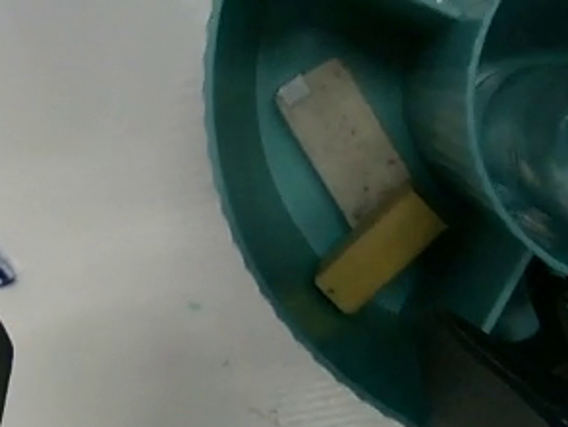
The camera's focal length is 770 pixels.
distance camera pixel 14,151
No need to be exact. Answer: 241mm.
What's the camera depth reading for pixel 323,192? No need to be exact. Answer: 206mm.
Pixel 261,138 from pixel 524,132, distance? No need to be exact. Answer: 79mm.
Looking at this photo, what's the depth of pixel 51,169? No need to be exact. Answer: 242mm.
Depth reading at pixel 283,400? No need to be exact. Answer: 251mm.
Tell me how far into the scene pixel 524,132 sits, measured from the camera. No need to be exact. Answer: 145mm.
